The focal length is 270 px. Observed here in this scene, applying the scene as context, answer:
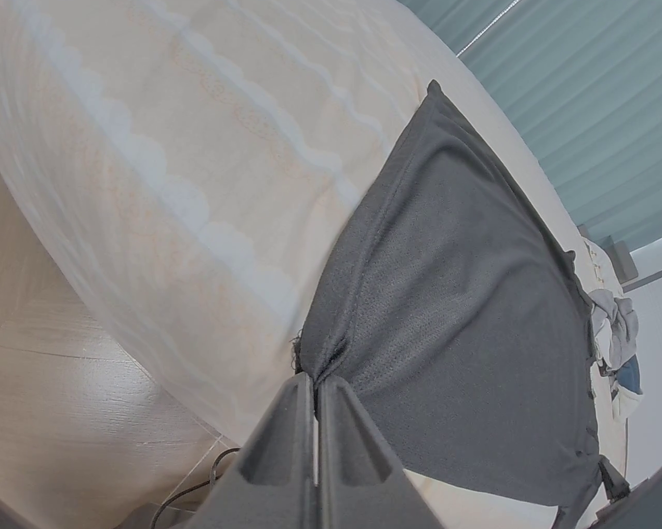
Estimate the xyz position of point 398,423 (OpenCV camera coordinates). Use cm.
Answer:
(3.7, 8.7, 13.5)

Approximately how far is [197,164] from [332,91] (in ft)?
0.431

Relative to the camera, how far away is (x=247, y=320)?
10.7 centimetres

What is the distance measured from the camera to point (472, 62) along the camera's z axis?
3.822ft

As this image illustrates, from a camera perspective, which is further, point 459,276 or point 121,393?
point 121,393

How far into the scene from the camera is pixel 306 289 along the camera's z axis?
0.390 ft

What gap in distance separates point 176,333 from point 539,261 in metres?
0.422

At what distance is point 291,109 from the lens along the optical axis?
0.484ft

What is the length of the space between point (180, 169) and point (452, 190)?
22.4 centimetres

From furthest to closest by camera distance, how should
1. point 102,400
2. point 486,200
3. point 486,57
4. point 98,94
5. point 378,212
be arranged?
point 486,57
point 102,400
point 486,200
point 378,212
point 98,94

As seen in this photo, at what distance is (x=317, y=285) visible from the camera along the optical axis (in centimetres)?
12.3

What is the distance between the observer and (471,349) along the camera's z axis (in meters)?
0.182

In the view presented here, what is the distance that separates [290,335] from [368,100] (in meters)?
0.205

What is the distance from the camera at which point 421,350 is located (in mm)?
150

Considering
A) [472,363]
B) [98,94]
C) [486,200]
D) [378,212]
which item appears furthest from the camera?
[486,200]

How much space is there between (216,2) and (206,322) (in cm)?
24.0

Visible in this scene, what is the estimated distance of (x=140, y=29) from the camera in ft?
0.331

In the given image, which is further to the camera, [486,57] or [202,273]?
[486,57]

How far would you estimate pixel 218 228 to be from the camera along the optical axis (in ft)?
0.346

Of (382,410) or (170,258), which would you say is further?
(382,410)

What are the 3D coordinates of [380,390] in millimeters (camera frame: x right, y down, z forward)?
(25, 64, 131)

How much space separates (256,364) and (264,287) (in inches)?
1.37

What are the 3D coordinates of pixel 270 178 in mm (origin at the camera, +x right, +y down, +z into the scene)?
(-29, -42, 124)
